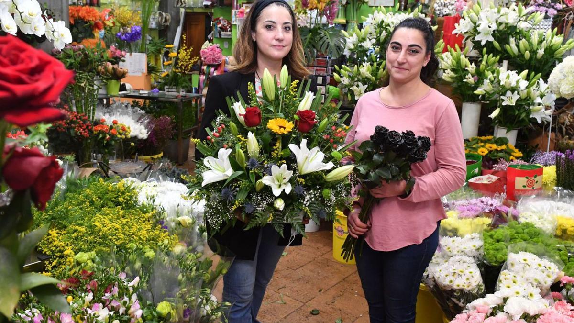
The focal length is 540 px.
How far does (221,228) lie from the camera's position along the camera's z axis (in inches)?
81.1

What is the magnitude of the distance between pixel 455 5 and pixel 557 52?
1334mm

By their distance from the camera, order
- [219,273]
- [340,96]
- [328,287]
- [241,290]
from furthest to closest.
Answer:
[340,96] > [328,287] > [241,290] > [219,273]

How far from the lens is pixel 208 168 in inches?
73.7

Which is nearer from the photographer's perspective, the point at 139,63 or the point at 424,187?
the point at 424,187

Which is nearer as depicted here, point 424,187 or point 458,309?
point 424,187

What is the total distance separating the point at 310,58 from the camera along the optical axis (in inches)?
193

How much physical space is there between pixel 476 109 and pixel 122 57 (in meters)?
3.06

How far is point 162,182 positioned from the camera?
3123mm

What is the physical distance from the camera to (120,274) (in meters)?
1.52

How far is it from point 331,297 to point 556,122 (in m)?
2.09

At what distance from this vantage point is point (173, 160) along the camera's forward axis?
6.76 m

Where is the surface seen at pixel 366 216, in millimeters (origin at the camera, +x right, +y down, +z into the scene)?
(317, 217, 2146)

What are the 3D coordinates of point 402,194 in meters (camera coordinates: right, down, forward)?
(0.44, 0.13, 2.07)

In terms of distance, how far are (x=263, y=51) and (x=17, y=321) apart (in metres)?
1.43

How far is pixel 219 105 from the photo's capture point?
2.28 meters

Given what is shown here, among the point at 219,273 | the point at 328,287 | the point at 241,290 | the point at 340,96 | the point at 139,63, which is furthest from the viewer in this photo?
the point at 139,63

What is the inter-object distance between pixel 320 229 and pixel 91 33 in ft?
10.4

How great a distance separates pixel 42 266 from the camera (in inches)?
80.0

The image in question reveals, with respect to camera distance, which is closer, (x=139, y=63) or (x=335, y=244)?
(x=335, y=244)

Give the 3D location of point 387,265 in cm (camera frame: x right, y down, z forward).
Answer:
(40, 42, 216)

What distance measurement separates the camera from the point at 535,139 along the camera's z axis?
411 cm

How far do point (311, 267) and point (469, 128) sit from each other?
158cm
